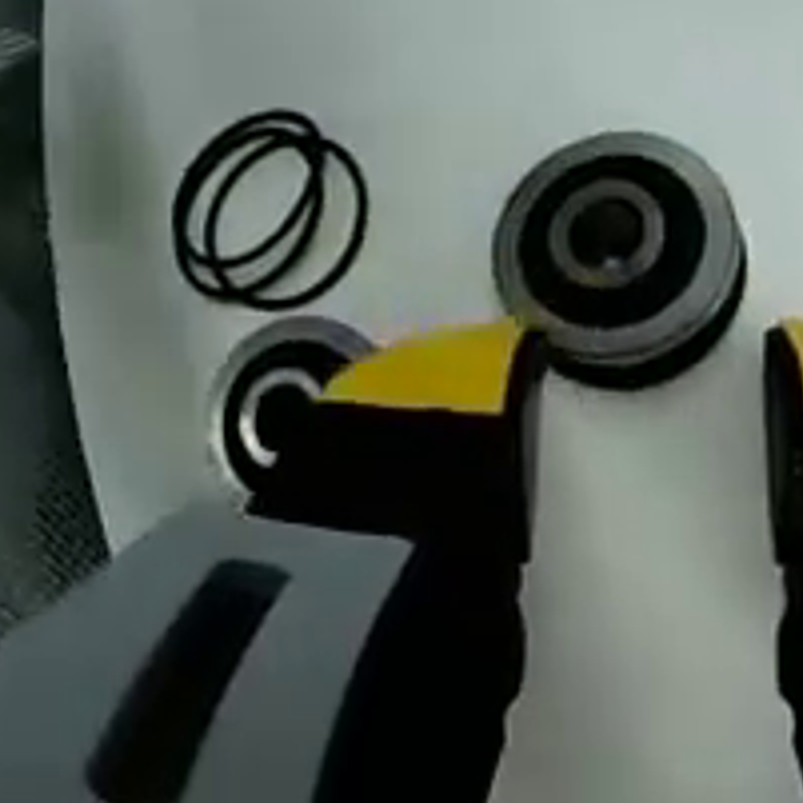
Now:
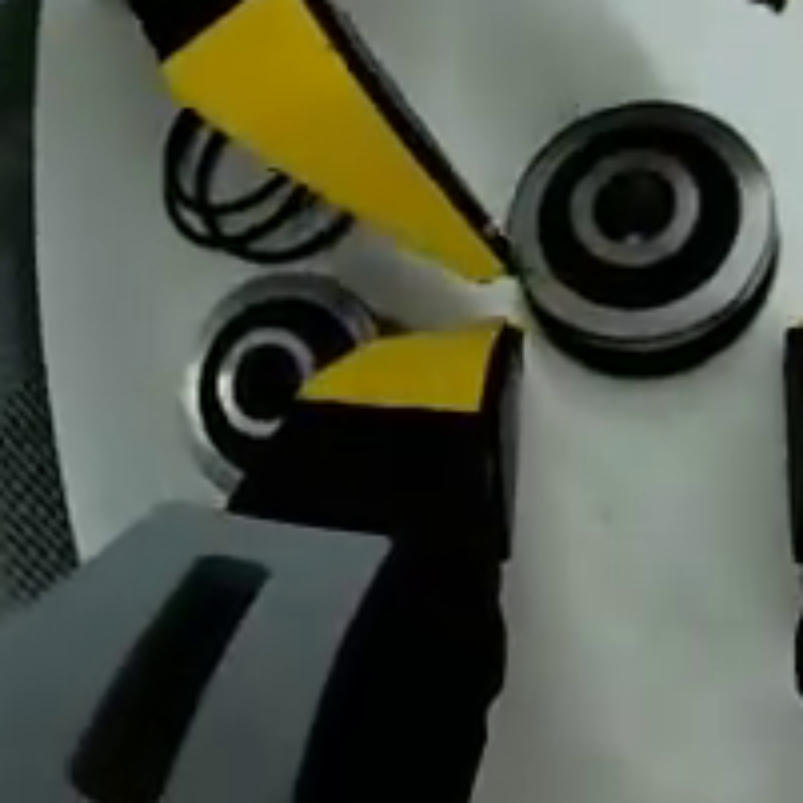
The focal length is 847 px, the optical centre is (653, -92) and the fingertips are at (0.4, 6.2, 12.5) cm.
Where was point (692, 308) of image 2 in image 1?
[666, 323]
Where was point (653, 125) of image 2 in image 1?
[621, 155]
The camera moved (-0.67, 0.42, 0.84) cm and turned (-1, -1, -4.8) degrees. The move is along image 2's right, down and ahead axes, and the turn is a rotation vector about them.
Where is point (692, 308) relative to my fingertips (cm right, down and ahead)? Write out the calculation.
In image 1: (666, 323)
Lens distortion: too large to triangulate
Depth ≈ 11.0 cm
Right of the camera ≈ 0.5 cm
Down from the camera ≈ 5.6 cm
From the fingertips = (right, down, depth) - fingertips = (0.5, 5.6, 11.0) - (0.4, 6.2, 12.5) = (0.1, -0.6, -1.5) cm
Would closing now pinch that exact spot? yes
